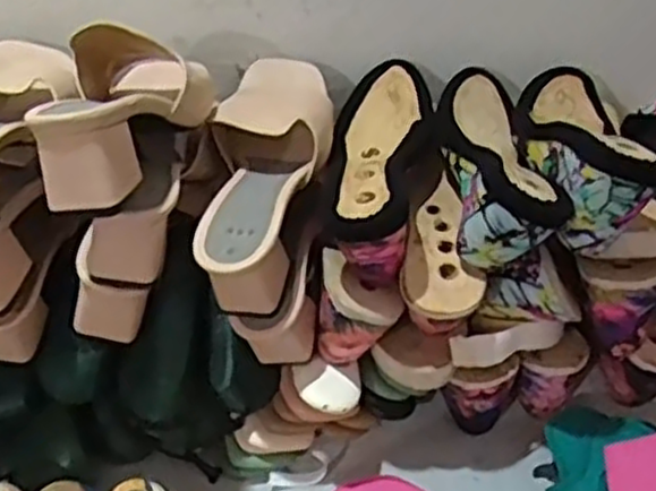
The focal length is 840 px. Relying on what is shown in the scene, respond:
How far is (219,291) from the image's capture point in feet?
1.942

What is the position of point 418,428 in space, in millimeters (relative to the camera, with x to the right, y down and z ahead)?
(76, 154, 705)

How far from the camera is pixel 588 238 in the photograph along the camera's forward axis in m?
0.567

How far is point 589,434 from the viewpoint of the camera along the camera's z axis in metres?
0.651

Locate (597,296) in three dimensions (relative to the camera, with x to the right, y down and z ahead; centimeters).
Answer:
(19.5, 3.7, 60.3)

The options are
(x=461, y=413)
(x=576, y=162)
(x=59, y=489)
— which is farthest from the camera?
(x=461, y=413)

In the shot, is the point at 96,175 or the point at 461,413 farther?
the point at 461,413

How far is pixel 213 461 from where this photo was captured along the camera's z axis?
0.694m

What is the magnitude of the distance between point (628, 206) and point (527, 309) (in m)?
0.116

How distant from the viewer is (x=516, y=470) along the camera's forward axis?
0.681 meters

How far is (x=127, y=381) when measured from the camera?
25.20 inches

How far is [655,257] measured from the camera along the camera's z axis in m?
0.586

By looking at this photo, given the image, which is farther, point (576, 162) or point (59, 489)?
point (59, 489)

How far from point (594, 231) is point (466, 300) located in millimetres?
99

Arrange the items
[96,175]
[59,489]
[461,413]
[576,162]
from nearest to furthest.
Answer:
[96,175]
[576,162]
[59,489]
[461,413]

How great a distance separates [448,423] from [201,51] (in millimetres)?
374

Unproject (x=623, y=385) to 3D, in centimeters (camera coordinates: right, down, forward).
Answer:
(24.8, 11.7, 69.8)

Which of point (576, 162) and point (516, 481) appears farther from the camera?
point (516, 481)

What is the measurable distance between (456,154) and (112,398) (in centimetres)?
32.4

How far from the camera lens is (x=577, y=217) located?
56.1 cm

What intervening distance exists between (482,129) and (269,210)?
0.671ft

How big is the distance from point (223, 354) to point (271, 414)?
81mm

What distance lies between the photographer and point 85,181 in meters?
0.488
